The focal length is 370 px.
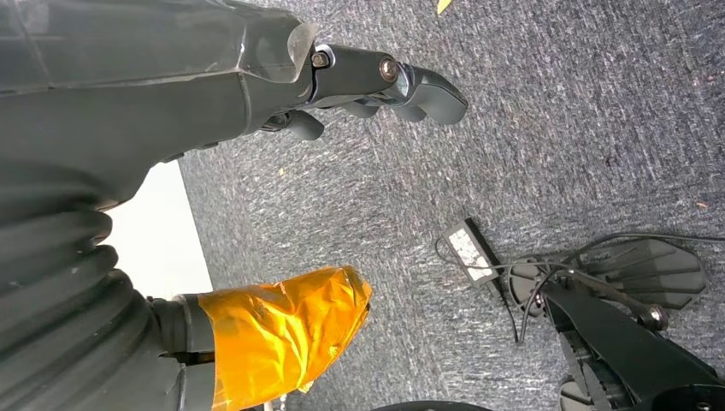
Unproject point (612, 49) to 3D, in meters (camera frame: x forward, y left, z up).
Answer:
(0.476, -0.325, 0.206)

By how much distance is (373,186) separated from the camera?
2.466ft

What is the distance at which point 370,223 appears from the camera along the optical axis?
0.769 m

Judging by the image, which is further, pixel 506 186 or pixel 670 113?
pixel 506 186

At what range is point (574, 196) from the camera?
0.527m

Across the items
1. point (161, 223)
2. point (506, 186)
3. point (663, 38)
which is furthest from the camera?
point (161, 223)

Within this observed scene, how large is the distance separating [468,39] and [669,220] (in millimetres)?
383

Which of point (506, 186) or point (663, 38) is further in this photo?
point (506, 186)

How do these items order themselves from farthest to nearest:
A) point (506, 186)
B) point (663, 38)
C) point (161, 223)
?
point (161, 223) > point (506, 186) > point (663, 38)

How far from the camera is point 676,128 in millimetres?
445

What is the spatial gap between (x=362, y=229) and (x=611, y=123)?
1.544 ft

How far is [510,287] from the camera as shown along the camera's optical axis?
0.592 metres

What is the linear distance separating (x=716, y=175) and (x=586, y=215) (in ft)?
0.464

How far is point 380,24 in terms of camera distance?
2.276ft

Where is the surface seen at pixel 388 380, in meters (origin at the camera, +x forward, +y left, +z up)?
(0.806, -0.057, -0.375)

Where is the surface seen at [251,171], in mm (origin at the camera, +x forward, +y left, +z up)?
(995, 297, 98)

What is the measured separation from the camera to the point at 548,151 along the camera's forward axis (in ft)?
1.772

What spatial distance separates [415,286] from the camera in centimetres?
72.1

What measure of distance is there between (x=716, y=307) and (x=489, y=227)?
11.39 inches

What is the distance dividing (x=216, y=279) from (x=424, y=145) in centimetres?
86.2

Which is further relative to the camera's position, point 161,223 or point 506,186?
point 161,223

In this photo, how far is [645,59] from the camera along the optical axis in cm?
45.6

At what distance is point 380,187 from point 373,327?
1.008 feet
